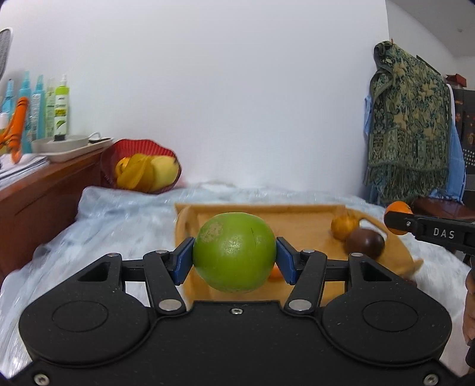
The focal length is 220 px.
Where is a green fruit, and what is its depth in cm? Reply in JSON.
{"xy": [234, 246], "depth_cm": 12.0}
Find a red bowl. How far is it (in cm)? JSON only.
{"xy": [124, 148], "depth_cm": 57.8}
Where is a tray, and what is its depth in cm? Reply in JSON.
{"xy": [304, 225], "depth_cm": 40.4}
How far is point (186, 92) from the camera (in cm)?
63.8
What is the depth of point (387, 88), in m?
0.648
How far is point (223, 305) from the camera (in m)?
0.062
